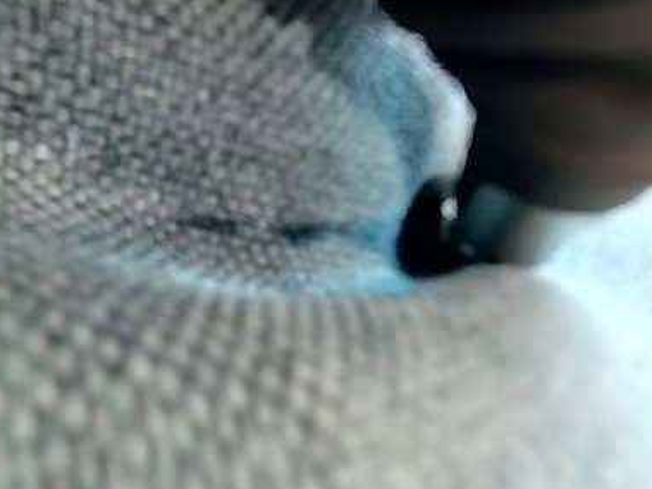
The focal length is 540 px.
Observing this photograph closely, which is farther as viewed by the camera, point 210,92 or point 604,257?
point 604,257

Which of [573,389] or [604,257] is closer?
[573,389]

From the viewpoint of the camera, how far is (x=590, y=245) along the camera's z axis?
115 mm

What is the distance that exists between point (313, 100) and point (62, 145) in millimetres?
36

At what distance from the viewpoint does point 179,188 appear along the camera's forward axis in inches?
2.96

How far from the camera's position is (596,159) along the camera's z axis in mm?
63

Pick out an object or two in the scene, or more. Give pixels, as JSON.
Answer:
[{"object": "cloth", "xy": [78, 284]}]

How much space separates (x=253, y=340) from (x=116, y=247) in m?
0.022

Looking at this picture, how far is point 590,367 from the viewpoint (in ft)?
0.274

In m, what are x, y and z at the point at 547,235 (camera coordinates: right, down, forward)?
(0.033, -0.002, 0.082)

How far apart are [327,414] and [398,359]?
0.042 ft

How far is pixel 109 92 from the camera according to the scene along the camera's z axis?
0.069 m

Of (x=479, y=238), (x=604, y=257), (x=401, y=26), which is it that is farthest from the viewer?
(x=604, y=257)

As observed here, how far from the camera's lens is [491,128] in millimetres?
67

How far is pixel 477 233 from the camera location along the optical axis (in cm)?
9.0

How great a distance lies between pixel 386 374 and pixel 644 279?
8.1 centimetres

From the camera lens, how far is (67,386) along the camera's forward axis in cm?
5.3

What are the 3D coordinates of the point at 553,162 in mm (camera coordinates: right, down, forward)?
(27, -10, 66)
